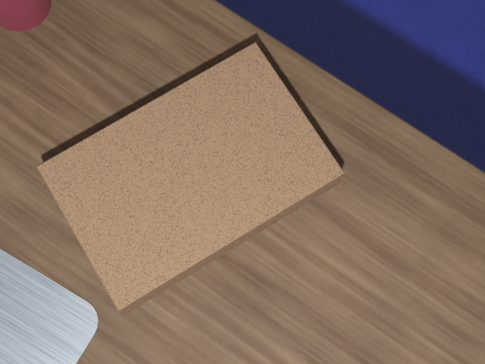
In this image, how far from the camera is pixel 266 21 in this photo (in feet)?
4.085

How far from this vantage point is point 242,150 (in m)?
0.486

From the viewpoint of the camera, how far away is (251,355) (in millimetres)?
480

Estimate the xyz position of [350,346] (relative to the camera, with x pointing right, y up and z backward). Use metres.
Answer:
(0.072, -0.110, -0.482)

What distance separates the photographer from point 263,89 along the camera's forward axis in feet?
1.632

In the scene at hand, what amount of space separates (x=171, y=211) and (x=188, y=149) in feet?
0.146

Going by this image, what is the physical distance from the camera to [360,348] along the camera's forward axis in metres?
0.481

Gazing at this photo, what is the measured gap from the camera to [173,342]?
482 millimetres

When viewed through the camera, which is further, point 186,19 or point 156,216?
point 186,19

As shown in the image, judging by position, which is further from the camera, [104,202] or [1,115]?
[1,115]

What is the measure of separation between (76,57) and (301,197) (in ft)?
0.661

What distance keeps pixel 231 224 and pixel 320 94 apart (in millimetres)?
126

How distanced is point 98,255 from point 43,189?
0.076m

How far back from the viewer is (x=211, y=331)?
19.07 inches

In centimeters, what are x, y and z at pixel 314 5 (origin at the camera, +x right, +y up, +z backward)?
(12.5, 30.6, -125.3)

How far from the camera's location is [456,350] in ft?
1.578
